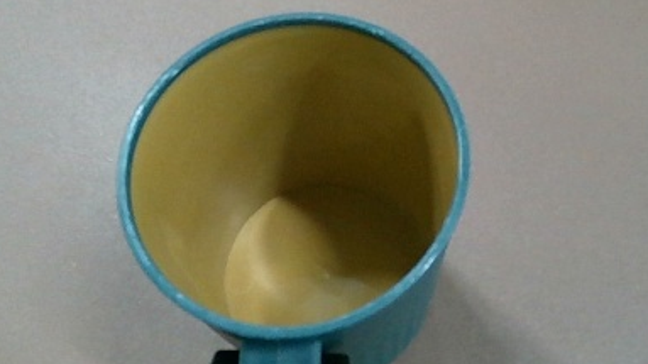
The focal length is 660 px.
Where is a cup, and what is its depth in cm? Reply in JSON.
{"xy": [291, 176], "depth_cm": 22.5}
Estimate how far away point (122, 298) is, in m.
0.247
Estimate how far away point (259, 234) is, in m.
0.229
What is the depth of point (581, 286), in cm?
22.8
